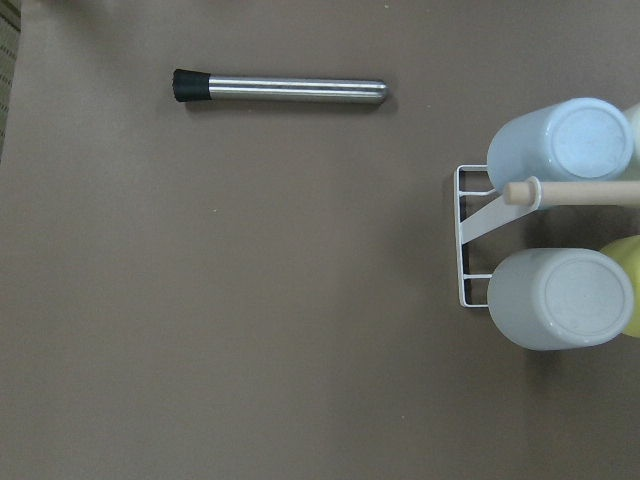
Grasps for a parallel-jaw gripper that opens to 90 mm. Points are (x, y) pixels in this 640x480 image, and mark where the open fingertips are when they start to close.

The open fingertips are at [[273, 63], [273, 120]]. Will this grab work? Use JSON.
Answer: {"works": true}

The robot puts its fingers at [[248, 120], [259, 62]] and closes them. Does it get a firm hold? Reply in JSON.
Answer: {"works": true}

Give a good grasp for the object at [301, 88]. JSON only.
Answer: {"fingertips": [[280, 112], [282, 71]]}

